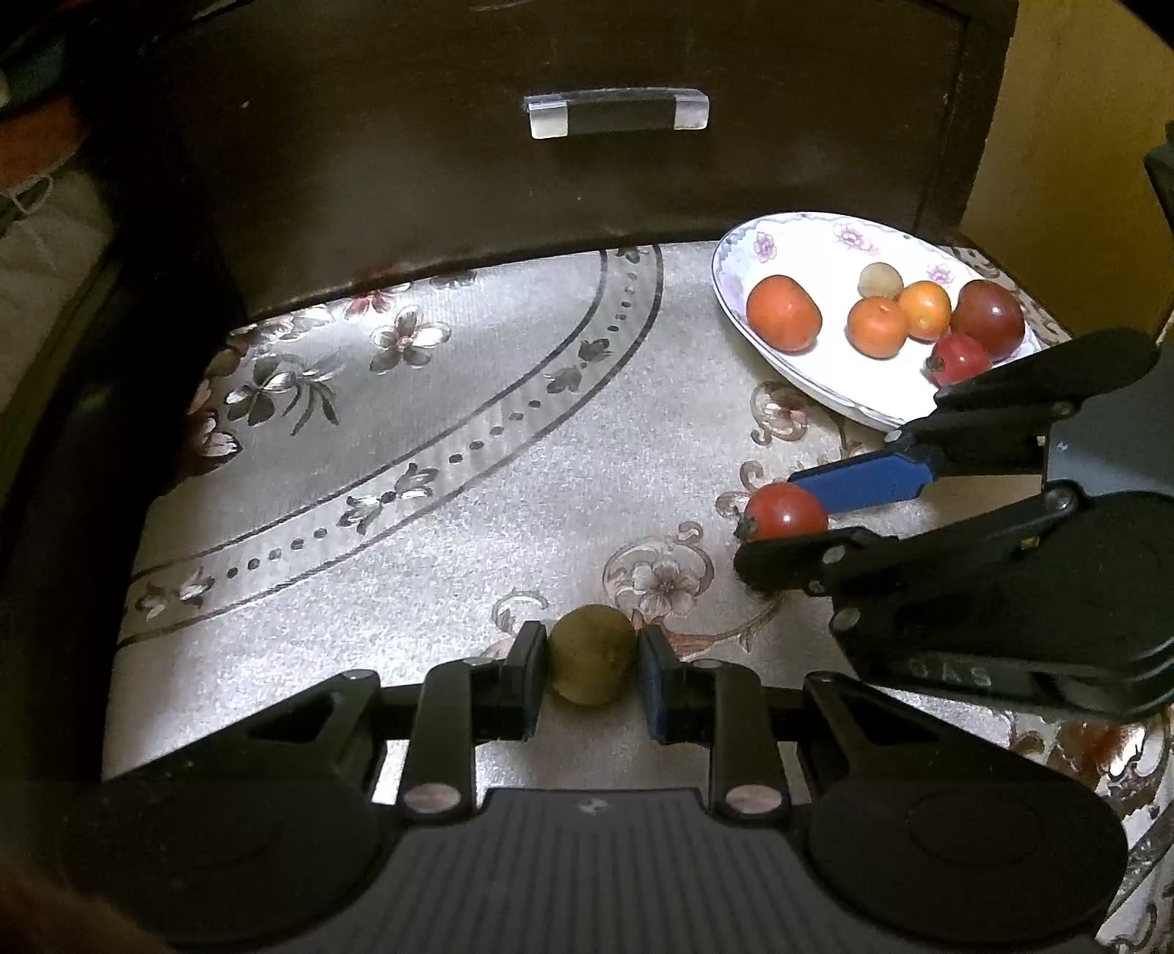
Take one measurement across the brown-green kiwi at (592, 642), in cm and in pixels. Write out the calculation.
True size ≈ 2.8 cm
Endpoints: (592, 604), (592, 708)
Size in pixels = 708 − 604 = 104 px
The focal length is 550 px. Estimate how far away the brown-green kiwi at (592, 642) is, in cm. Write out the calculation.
Distance from the camera = focal length × true size ÷ size in pixels = 550 × 2.8 ÷ 104 = 14.8 cm
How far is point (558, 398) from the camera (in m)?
0.230
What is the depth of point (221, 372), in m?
0.247
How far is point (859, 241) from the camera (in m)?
0.268
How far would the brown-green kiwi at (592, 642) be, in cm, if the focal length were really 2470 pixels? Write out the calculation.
Distance from the camera = focal length × true size ÷ size in pixels = 2470 × 2.8 ÷ 104 = 66.5 cm
